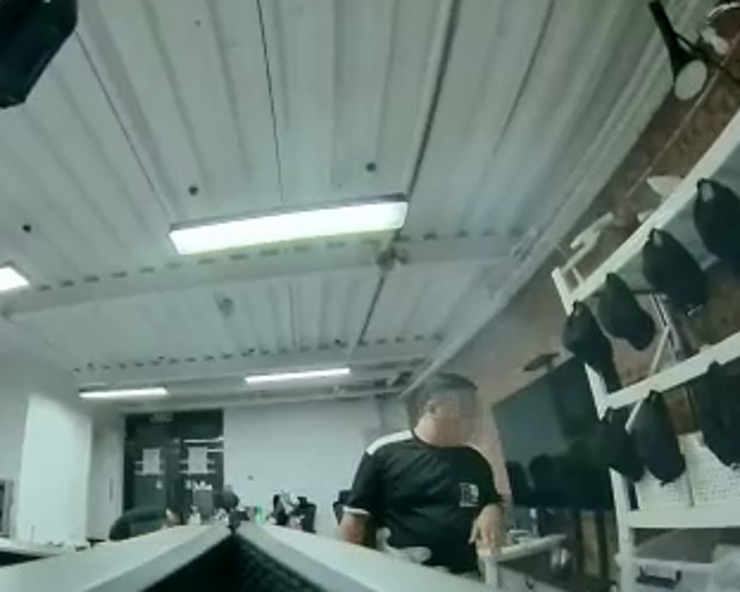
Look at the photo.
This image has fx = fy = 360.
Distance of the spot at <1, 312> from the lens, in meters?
1.897 meters.
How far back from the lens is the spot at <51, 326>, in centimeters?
258.2 centimeters.
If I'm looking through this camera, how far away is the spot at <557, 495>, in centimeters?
177.0 centimeters.
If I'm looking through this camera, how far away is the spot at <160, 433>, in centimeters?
399.4 centimeters.
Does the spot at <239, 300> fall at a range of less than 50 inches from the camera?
No.
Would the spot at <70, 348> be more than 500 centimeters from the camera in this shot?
No.
